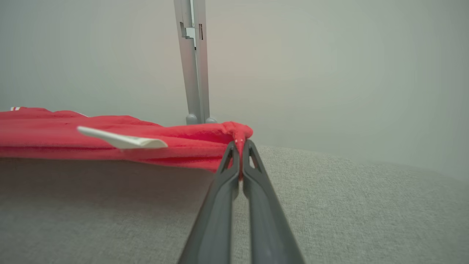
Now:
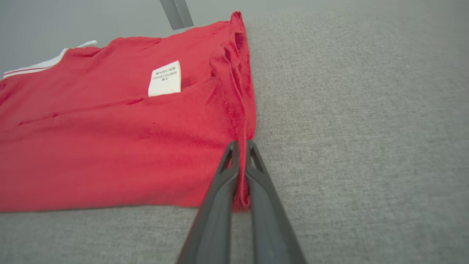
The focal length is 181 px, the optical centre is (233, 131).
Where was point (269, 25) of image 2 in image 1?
[292, 202]
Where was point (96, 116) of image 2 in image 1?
out of view
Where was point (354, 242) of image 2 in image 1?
out of view
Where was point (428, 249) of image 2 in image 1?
out of view
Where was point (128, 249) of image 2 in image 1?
out of view
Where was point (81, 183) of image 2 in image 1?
out of view
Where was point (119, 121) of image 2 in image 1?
out of view
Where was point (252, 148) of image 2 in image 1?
on the gripper
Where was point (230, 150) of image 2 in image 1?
on the gripper
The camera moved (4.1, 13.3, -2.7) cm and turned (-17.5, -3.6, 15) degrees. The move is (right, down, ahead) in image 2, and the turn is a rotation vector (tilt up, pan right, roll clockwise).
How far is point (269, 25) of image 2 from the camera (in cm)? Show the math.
In image 1: (292, 202)
Lens distortion: small
Without the rotation = (292, 202) rotated by (17.5, 3.6, -15) degrees = (310, 127)
Disparity in y = 127 - 25 = 102 px
Pixels from centre = 127 - 131 = -4 px
Depth = (focal length * move down - pixels from centre * move ahead) / disparity = (181 * 13.3 - (-4) * (-2.7)) / 102 = (2407.3 - 10.8) / 102 = 2396.5 / 102 = 23.5 cm
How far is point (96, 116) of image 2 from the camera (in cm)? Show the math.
In image 1: out of view, so can't triangulate
Estimated depth: about 15.0 cm
